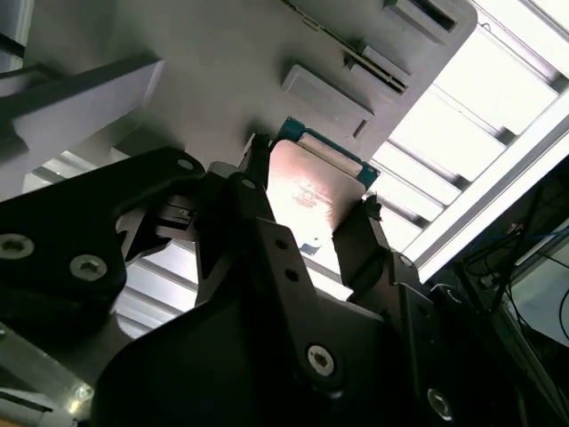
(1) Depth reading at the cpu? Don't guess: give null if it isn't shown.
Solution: 5.7 inches
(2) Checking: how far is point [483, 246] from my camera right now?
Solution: 47.2 inches
